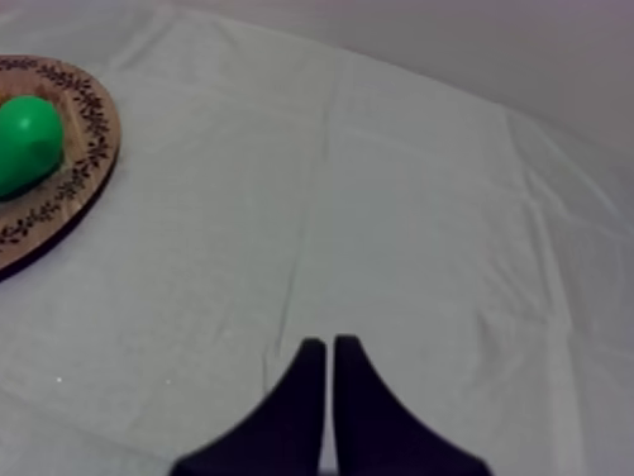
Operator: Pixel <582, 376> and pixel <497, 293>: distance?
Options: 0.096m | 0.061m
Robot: 0.096m
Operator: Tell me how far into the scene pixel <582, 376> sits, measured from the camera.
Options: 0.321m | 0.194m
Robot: 0.321m
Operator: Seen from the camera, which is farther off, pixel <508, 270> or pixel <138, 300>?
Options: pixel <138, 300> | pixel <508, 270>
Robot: pixel <508, 270>
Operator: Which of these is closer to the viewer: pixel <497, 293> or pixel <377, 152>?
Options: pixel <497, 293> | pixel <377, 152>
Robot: pixel <497, 293>
